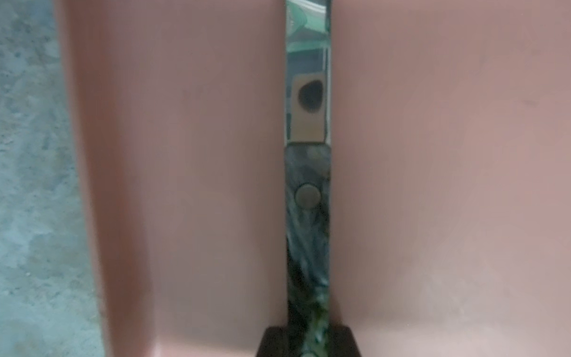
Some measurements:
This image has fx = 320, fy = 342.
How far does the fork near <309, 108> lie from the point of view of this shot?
approximately 80 millimetres
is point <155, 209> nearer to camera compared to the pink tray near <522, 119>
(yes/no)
no
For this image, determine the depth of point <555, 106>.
approximately 74 millimetres
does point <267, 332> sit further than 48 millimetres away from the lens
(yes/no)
yes
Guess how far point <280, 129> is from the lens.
approximately 86 millimetres
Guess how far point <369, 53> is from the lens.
approximately 77 millimetres
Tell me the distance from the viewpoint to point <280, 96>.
approximately 84 millimetres
